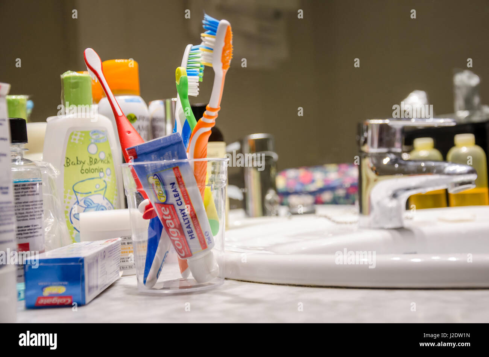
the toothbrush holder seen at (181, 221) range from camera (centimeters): 43.8
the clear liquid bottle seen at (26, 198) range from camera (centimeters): 47.4
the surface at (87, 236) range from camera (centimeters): 52.0
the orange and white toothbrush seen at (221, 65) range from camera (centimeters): 44.5
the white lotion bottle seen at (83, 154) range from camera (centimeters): 54.9
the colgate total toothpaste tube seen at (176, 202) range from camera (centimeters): 43.7
